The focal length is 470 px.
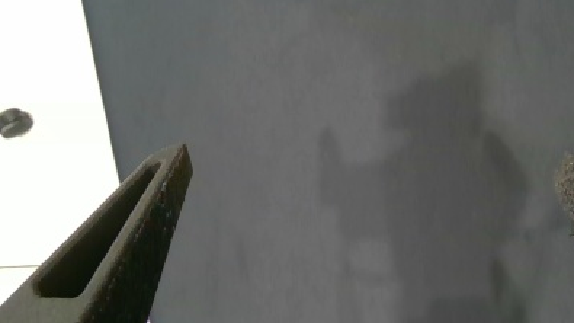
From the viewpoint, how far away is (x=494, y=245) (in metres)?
0.30

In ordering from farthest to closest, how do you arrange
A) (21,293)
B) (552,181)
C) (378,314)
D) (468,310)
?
(378,314)
(468,310)
(552,181)
(21,293)

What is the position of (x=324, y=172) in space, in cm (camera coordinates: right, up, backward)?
(2.7, -0.8, -32.4)

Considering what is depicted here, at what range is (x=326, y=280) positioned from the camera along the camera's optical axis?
338 millimetres

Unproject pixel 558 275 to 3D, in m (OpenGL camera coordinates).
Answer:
(0.177, -0.074, -0.288)

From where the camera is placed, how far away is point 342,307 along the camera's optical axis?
0.34 meters

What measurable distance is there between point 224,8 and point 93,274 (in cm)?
26.3

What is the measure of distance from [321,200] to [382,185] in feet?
0.14

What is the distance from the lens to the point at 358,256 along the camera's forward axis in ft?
1.07

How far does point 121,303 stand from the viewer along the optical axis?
0.09 m

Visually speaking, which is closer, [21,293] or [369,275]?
[21,293]

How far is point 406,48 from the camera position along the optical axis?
0.29 meters

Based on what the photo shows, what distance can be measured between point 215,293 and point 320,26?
21.2cm

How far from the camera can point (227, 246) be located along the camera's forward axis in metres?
0.36

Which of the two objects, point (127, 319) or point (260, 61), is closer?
point (127, 319)

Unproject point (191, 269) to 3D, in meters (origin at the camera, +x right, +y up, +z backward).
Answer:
(-0.073, -0.084, -0.369)

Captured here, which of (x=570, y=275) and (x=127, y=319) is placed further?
(x=570, y=275)

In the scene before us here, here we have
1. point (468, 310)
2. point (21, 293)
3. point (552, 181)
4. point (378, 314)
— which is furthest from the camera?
point (378, 314)

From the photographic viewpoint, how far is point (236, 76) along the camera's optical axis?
329 millimetres

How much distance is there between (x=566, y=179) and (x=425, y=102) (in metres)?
0.18

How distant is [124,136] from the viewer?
0.36 metres

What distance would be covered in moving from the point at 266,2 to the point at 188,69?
0.238ft

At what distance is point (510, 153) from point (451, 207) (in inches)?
2.01
